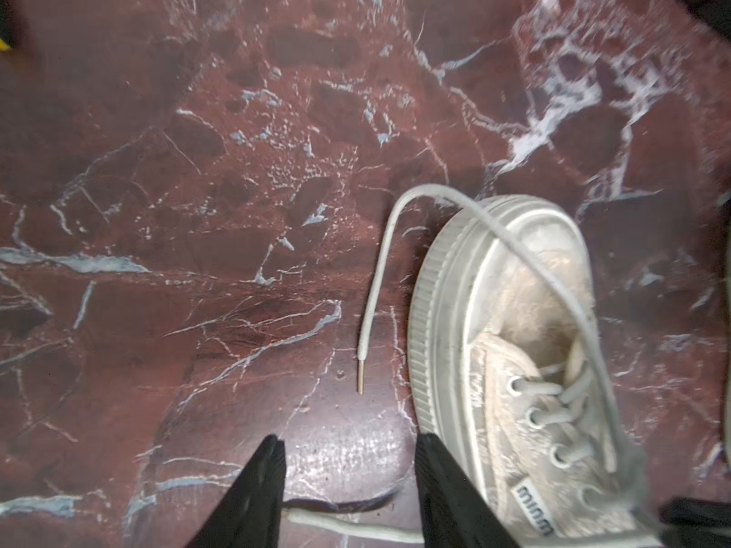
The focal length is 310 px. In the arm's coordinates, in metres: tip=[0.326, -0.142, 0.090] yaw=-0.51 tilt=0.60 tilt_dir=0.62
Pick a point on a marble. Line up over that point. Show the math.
Marble: at (163, 170)
Going straight down, the gripper lands at: (310, 380)
Offset right in the picture ≈ -0.075 m
Offset up in the picture ≈ 0.103 m
Picture right, in the arm's axes = (cos(yaw), sin(yaw)) = (cos(-0.51), sin(-0.51)) = (0.873, -0.488)
Picture up, in the arm's axes = (-sin(yaw), cos(yaw)) = (0.488, 0.873)
Move = offset right × picture right + offset up × picture up = -0.075 × (0.873, -0.488) + 0.103 × (0.488, 0.873) = (-0.015, 0.127) m
New position = tip + move = (0.326, -0.142) + (-0.015, 0.127) = (0.311, -0.015) m
Distance to move = √((-0.015)² + 0.127²) = 0.128 m
Lined up to begin with (within 0.02 m)? 0.128 ≥ 0.02, so no
